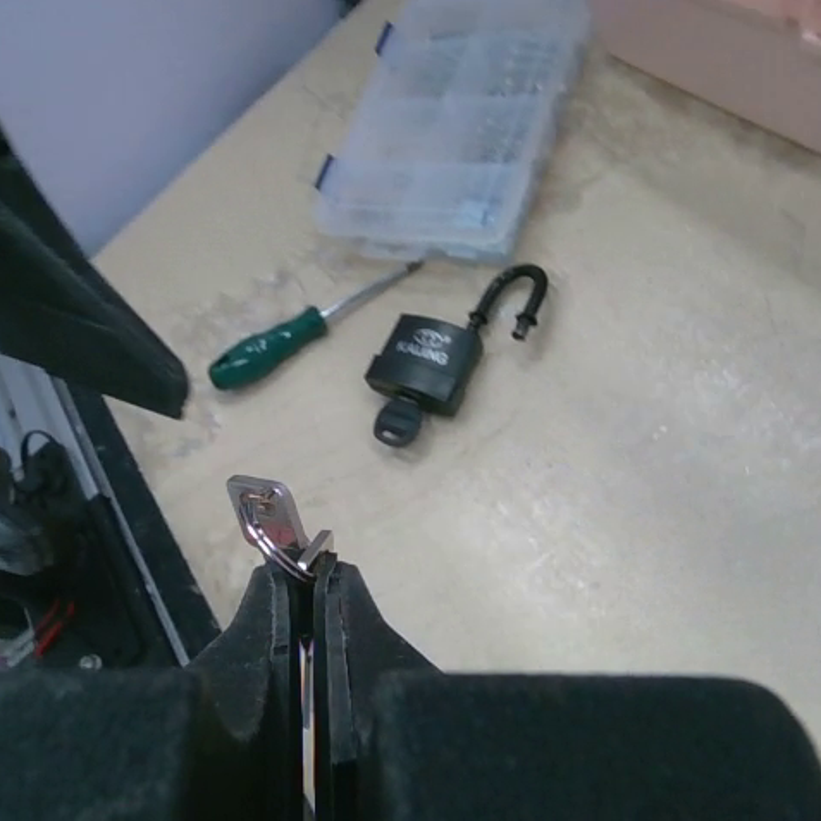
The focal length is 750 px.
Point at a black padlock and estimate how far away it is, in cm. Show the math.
Position in the image: (422, 369)
Edges: (375, 423), (518, 265)
Size in pixels = √((518 − 375)² + (423 − 265)²) = 213 px
Actual size ≈ 12.7 cm
Depth = focal length × actual size / size in pixels = 750 × 12.7 / 213 = 44.7 cm
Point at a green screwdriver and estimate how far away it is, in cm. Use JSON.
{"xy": [250, 360], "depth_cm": 49.8}
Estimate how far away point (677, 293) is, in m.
0.403
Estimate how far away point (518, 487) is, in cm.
40.2
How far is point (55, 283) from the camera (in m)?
0.195
